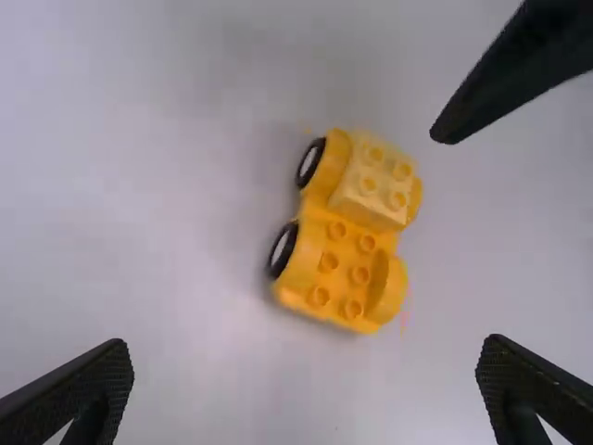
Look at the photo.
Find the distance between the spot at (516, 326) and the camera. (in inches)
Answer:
8.5 inches.
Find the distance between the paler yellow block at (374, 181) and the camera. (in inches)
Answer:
6.1 inches.
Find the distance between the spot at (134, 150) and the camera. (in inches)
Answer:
6.3 inches.
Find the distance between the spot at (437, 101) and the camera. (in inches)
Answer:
9.8 inches.
